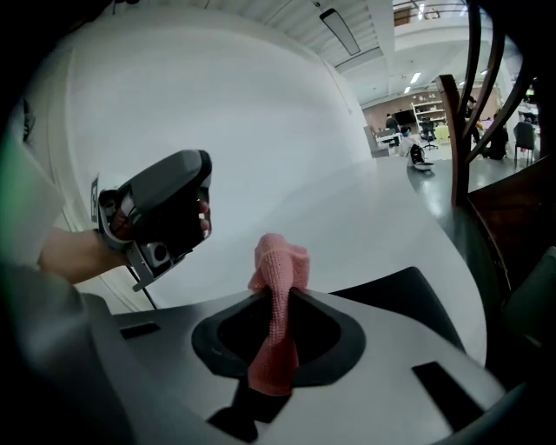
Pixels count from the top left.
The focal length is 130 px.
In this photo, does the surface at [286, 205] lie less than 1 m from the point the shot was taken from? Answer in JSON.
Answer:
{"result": true}
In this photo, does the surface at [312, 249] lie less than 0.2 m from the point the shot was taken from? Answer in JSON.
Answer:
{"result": false}
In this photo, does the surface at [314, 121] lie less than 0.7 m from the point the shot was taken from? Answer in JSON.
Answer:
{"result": false}
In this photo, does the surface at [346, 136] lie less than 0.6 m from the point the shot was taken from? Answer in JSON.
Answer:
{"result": false}
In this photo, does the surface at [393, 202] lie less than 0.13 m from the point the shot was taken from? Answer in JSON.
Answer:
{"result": false}
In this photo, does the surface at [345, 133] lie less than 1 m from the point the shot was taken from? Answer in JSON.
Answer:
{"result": false}
